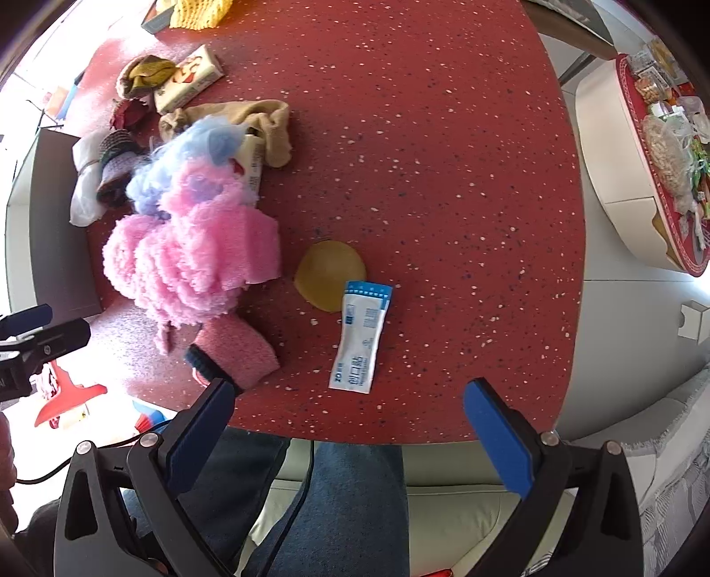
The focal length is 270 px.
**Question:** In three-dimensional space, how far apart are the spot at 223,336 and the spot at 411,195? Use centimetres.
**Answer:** Approximately 24cm.

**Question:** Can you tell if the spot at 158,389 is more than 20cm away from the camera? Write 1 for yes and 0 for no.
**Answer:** 1

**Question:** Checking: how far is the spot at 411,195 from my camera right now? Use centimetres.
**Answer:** That's 26cm.

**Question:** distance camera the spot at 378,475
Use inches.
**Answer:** Somewhere near 14in.

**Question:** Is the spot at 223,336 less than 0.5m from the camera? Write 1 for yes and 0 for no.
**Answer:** 1

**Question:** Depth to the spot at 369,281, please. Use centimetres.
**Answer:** Maybe 28cm.

